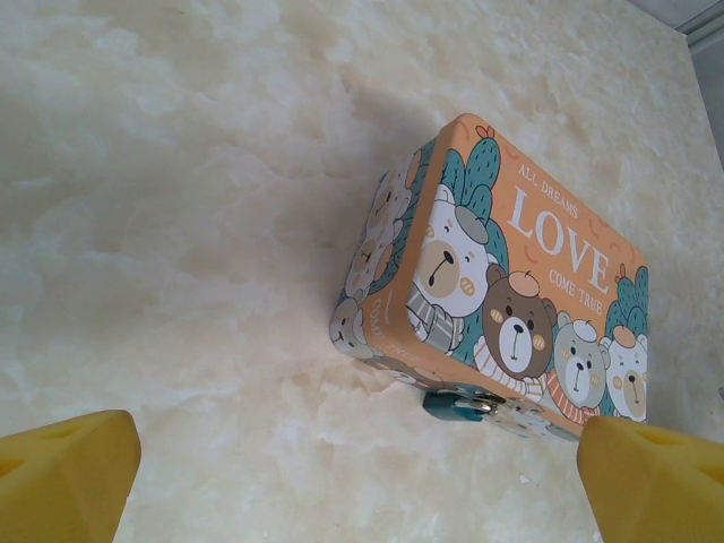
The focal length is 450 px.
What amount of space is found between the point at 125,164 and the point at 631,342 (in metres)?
0.290

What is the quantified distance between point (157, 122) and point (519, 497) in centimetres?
30.7

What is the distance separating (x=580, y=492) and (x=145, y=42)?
39.5cm

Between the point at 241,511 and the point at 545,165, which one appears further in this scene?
the point at 545,165

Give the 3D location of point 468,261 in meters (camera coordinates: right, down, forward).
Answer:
(0.052, -0.006, 0.204)

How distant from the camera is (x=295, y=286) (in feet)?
0.783

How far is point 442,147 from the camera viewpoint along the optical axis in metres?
0.222

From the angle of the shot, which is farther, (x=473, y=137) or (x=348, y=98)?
(x=348, y=98)

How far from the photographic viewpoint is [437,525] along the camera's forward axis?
0.818ft

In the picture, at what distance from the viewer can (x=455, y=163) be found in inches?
8.47

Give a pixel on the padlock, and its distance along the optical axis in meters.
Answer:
(458, 404), 0.241 meters

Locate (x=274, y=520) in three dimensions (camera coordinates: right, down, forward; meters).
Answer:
(-0.037, 0.115, 0.206)

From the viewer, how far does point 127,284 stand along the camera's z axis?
0.197m

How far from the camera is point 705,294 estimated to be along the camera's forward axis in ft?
1.602

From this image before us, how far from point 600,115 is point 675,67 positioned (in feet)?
0.845

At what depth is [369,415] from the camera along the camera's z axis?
0.799 feet

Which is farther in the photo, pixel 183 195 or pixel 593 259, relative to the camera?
pixel 593 259

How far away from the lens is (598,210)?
1.353 ft
